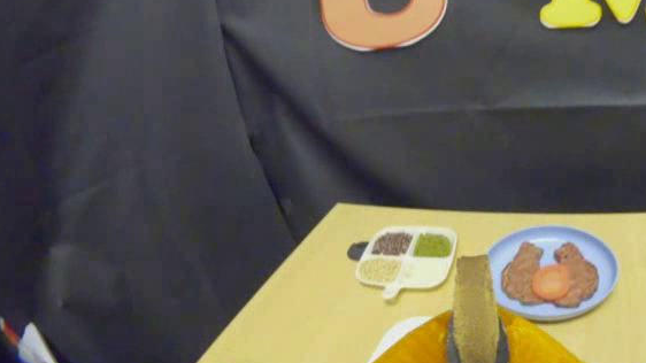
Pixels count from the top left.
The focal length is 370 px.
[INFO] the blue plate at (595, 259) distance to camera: 0.436 meters.
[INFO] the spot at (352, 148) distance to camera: 0.866 meters.
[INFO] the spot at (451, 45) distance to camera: 0.652 meters.
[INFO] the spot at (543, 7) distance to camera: 0.522 meters.
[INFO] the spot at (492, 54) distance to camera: 0.618 meters.
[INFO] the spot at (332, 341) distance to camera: 0.509 meters.
